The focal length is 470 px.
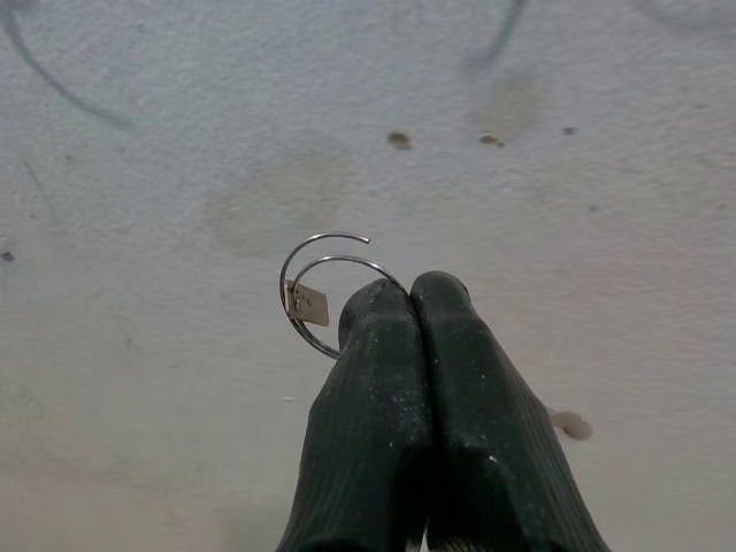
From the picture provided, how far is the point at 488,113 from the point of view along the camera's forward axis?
0.520ft

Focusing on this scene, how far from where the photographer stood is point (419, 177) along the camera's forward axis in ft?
0.58

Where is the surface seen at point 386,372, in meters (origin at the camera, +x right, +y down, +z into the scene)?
(0.003, 0.014, 0.065)

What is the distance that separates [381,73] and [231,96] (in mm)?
56

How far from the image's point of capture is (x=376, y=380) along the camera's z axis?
6.3 centimetres

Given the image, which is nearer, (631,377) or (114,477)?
(631,377)

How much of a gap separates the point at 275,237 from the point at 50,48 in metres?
0.11

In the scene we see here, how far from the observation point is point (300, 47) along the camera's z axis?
15.7cm

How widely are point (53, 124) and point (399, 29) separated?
0.15m

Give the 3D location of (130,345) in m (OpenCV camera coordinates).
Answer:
(-0.134, 0.044, 0.263)

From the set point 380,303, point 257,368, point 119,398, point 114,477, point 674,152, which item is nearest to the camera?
point 380,303

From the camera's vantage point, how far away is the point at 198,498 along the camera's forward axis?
0.35 m

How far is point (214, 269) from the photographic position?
220 millimetres

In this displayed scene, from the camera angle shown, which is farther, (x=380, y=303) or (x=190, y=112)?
(x=190, y=112)

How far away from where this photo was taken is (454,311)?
82 mm

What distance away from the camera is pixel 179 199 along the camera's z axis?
0.20 metres

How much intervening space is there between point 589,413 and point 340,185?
16.1 centimetres
